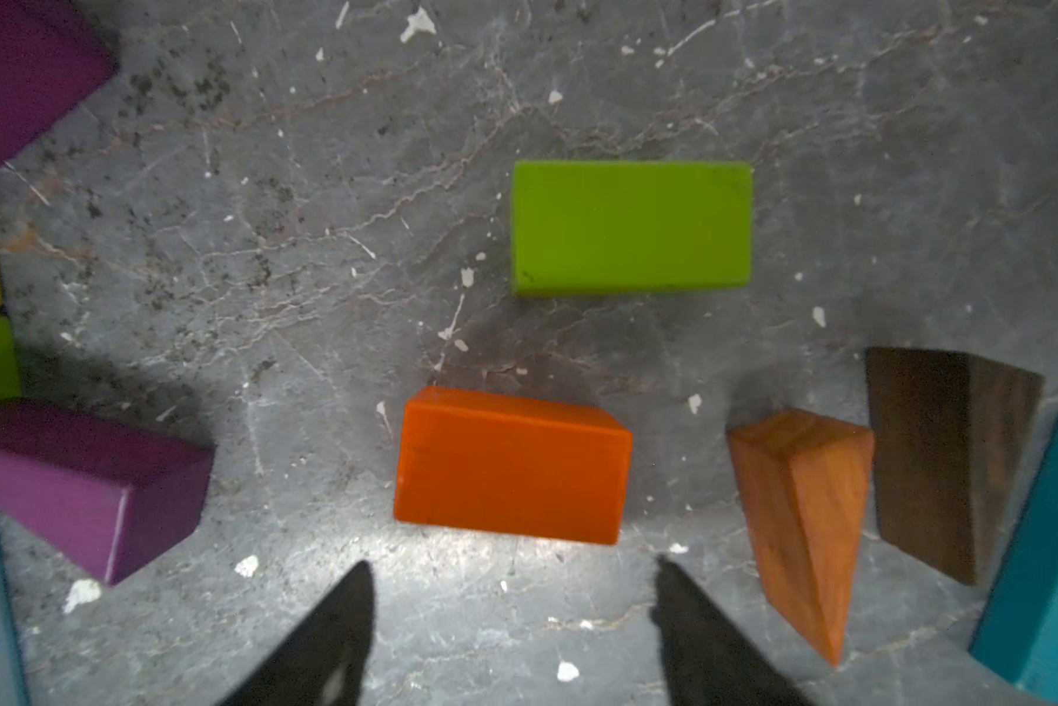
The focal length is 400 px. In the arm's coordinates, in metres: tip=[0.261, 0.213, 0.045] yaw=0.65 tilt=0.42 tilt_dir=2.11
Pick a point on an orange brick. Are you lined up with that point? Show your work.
Orange brick: pixel (509, 465)
Where the gripper would land: (520, 511)
Error right in the picture ≈ -0.003 m
Error up in the picture ≈ 0.024 m
Picture right, in the arm's axes = (cos(yaw), sin(yaw)) = (cos(0.65), sin(0.65)) = (0.796, 0.605)
Picture up, in the arm's axes = (-sin(yaw), cos(yaw)) = (-0.605, 0.796)
Move = error right * picture right + error up * picture up = -0.003 * (0.796, 0.605) + 0.024 * (-0.605, 0.796) = (-0.017, 0.017) m
Target = tip + move = (0.261, 0.213) + (-0.017, 0.017) = (0.244, 0.230) m
Distance to move = sqrt((-0.017)^2 + 0.017^2) = 0.024 m
Lined up (within 0.02 m)? 0.024 >= 0.02, so no
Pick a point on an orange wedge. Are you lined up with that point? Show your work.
Orange wedge: pixel (803, 519)
Where the gripper would land: (520, 511)
Error right in the picture ≈ 0.078 m
Error up in the picture ≈ 0.008 m (measured in the arm's xy plane; from this camera angle, the point appears below the landing spot)
Picture right, in the arm's axes = (cos(yaw), sin(yaw)) = (cos(0.65), sin(0.65)) = (0.796, 0.605)
Picture up, in the arm's axes = (-sin(yaw), cos(yaw)) = (-0.605, 0.796)
Move = error right * picture right + error up * picture up = 0.078 * (0.796, 0.605) + 0.008 * (-0.605, 0.796) = (0.057, 0.054) m
Target = tip + move = (0.261, 0.213) + (0.057, 0.054) = (0.318, 0.267) m
Distance to move = sqrt(0.057^2 + 0.054^2) = 0.079 m
Lined up (within 0.02 m)? 0.079 >= 0.02, so no
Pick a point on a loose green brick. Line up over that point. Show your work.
Loose green brick: pixel (632, 227)
Where the gripper would land: (520, 511)
Error right in the picture ≈ 0.026 m
Error up in the picture ≈ 0.081 m
Picture right, in the arm's axes = (cos(yaw), sin(yaw)) = (cos(0.65), sin(0.65)) = (0.796, 0.605)
Picture up, in the arm's axes = (-sin(yaw), cos(yaw)) = (-0.605, 0.796)
Move = error right * picture right + error up * picture up = 0.026 * (0.796, 0.605) + 0.081 * (-0.605, 0.796) = (-0.028, 0.080) m
Target = tip + move = (0.261, 0.213) + (-0.028, 0.080) = (0.233, 0.293) m
Distance to move = sqrt((-0.028)^2 + 0.080^2) = 0.085 m
Lined up before the move (within 0.02 m)? 0.085 >= 0.02, so no
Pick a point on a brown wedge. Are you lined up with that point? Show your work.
Brown wedge: pixel (943, 458)
Where the gripper would land: (520, 511)
Error right in the picture ≈ 0.125 m
Error up in the picture ≈ 0.023 m
Picture right, in the arm's axes = (cos(yaw), sin(yaw)) = (cos(0.65), sin(0.65)) = (0.796, 0.605)
Picture up, in the arm's axes = (-sin(yaw), cos(yaw)) = (-0.605, 0.796)
Move = error right * picture right + error up * picture up = 0.125 * (0.796, 0.605) + 0.023 * (-0.605, 0.796) = (0.086, 0.094) m
Target = tip + move = (0.261, 0.213) + (0.086, 0.094) = (0.347, 0.307) m
Distance to move = sqrt(0.086^2 + 0.094^2) = 0.127 m
Lined up (within 0.02 m)? 0.127 >= 0.02, so no
